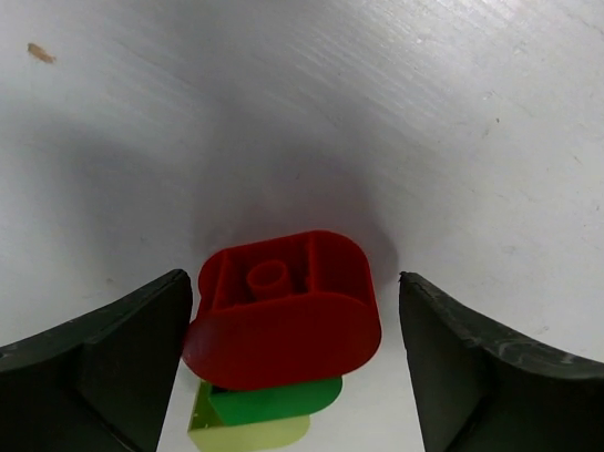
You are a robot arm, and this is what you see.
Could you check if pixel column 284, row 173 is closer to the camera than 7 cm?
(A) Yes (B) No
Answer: B
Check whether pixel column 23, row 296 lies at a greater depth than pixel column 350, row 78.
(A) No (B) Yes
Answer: B
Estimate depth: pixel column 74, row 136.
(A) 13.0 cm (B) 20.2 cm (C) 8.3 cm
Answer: A
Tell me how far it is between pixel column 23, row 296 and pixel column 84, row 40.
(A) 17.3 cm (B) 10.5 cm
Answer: B
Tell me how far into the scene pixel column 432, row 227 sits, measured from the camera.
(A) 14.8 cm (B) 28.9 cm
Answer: A
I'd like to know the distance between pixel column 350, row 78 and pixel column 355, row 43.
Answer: 0.9 cm
